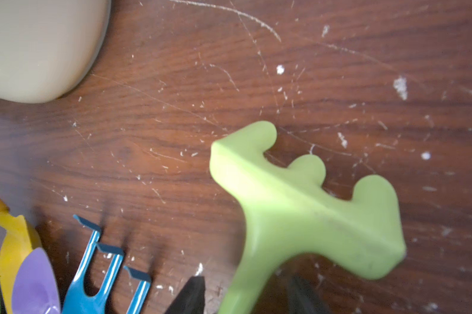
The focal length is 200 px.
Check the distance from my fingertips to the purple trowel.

19.7 cm

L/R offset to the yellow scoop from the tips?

20.6 cm left

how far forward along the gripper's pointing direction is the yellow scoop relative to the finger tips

7.9 cm

